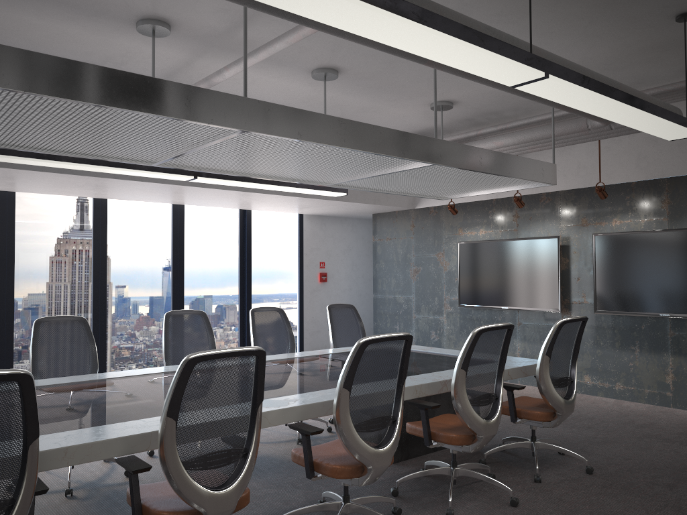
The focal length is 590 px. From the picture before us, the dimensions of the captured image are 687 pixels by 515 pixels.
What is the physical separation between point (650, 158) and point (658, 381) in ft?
8.21

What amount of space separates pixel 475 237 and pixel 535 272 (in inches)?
46.6

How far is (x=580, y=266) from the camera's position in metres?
7.36

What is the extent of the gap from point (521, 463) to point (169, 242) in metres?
6.15

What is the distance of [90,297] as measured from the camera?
8.17 meters

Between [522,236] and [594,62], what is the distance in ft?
10.2

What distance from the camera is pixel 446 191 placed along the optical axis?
19.7 feet

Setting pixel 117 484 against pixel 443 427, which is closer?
pixel 443 427

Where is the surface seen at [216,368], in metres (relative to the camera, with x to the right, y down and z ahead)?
(-0.55, 0.48, 2.58)

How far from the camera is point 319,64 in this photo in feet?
17.4

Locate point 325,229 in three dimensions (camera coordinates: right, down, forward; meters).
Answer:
(-0.33, -0.51, 10.72)

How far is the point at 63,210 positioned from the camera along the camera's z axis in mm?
7982

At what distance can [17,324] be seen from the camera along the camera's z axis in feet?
24.9

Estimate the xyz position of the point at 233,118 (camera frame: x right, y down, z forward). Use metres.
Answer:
(-0.61, -0.78, 3.33)

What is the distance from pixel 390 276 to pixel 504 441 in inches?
204

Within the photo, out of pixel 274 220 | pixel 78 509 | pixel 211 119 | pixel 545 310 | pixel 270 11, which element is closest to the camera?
pixel 270 11

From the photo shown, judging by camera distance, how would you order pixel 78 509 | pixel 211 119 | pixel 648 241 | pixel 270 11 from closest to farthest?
1. pixel 270 11
2. pixel 211 119
3. pixel 78 509
4. pixel 648 241

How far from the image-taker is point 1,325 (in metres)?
7.46

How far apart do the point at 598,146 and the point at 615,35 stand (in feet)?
8.94

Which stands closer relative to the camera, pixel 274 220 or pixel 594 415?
pixel 594 415

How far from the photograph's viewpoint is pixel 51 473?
445 centimetres

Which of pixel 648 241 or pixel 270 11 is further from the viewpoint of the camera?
pixel 648 241

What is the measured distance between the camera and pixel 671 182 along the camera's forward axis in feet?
21.5
